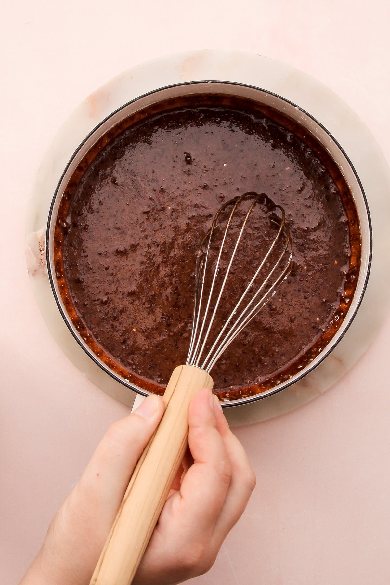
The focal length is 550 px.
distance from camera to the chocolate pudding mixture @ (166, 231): 37.7 centimetres
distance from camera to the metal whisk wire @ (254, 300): 38.5 centimetres
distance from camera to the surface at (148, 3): 40.4 centimetres
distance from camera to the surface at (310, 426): 40.6 centimetres
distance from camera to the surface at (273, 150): 38.0 centimetres
